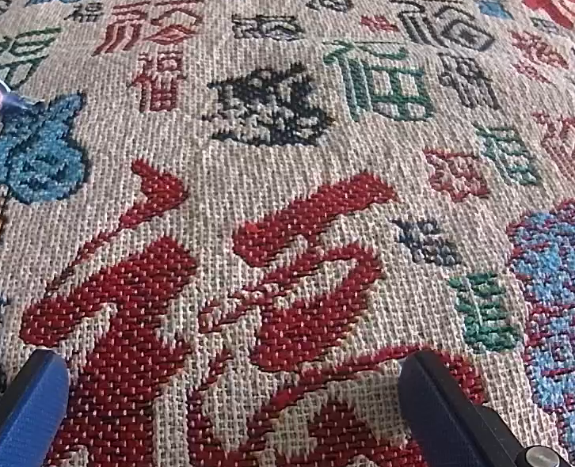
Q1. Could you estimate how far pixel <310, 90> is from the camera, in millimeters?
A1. 184 mm

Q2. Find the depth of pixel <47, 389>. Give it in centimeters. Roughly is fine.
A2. 9 cm

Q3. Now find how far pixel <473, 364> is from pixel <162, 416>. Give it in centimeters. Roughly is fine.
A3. 8 cm

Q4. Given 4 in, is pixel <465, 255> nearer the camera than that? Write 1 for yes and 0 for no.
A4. 0

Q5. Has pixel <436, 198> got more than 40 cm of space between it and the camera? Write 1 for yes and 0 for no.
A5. 0

